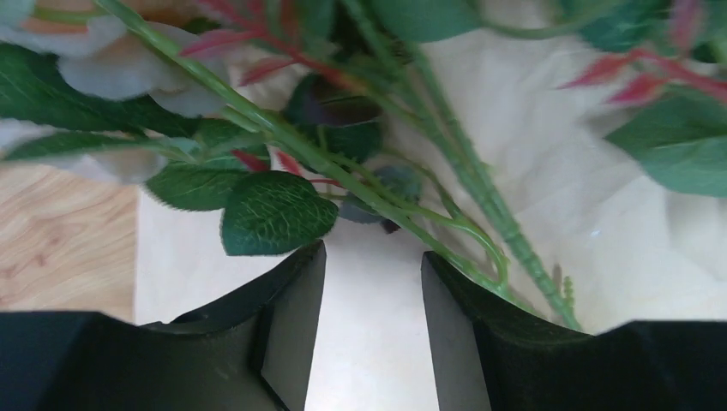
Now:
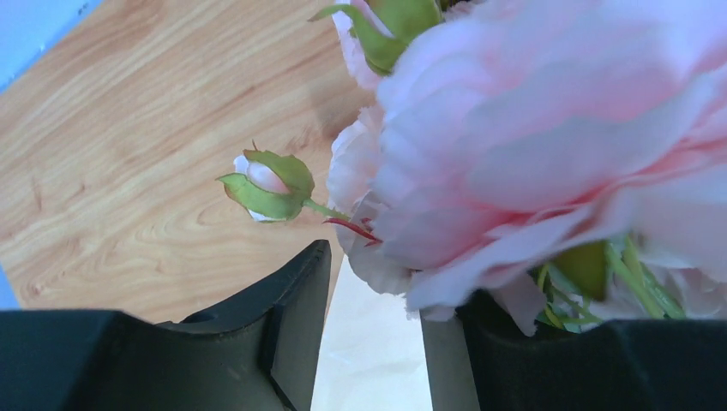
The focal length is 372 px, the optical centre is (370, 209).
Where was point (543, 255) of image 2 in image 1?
out of view
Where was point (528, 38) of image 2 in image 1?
out of view
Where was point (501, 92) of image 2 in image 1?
out of view
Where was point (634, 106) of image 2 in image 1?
out of view
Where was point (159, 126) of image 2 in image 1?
out of view
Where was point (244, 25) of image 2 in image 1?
out of view
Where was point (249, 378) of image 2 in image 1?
on the gripper
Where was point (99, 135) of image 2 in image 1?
out of view
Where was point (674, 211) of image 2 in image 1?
out of view
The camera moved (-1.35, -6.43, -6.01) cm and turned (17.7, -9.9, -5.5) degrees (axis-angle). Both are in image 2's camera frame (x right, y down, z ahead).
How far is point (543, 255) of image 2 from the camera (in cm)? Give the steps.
In image 1: out of view, so can't triangulate
Depth ≈ 7.5 cm
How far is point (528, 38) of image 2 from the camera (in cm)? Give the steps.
In image 1: out of view, so can't triangulate
Depth ≈ 7.6 cm
